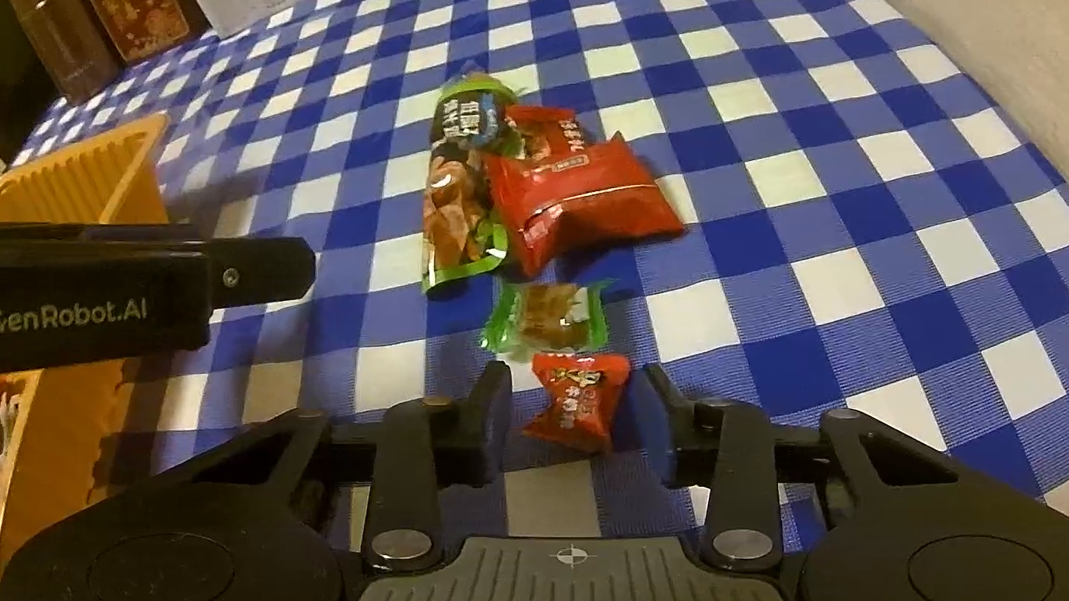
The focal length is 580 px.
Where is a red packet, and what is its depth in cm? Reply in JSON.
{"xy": [583, 385], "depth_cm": 16.9}
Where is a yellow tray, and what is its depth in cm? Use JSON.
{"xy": [103, 178], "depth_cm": 26.9}
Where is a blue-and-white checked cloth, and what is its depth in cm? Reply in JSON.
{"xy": [881, 251], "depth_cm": 19.4}
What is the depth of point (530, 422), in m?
0.172
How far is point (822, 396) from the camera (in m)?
0.166
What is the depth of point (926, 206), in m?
0.202
